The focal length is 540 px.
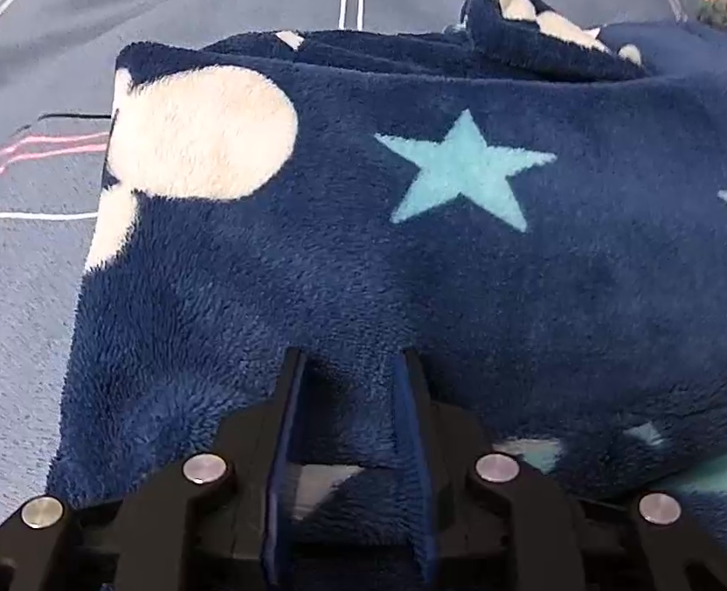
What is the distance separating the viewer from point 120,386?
116mm

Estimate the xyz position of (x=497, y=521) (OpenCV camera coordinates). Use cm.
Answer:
(2.0, 3.5, 7.6)

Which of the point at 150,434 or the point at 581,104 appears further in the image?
the point at 581,104

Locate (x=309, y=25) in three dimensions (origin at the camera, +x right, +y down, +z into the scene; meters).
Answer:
(-0.036, -0.180, 0.328)

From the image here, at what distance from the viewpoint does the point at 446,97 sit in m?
0.175

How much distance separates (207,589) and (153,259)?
0.092 metres

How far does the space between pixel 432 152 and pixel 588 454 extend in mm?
97

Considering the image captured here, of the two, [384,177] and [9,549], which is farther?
[384,177]

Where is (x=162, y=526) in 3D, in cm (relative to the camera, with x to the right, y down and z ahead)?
(-2.8, 3.3, 6.7)

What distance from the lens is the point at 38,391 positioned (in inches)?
5.14

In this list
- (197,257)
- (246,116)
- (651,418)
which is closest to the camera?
(651,418)

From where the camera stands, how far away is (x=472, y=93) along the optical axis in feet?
0.581

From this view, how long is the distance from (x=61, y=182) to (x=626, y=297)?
0.199 m

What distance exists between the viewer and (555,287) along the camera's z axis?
12.8cm

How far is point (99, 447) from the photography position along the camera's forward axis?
0.353 ft

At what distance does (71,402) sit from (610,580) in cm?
11.7

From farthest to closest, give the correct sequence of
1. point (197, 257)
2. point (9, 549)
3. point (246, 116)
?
point (246, 116)
point (197, 257)
point (9, 549)

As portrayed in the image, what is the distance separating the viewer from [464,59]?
208mm

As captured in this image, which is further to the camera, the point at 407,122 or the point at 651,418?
the point at 407,122

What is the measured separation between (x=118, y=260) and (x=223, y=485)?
0.269 ft

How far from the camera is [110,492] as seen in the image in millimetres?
101

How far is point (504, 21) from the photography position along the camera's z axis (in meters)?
0.201

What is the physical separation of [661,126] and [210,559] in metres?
0.189
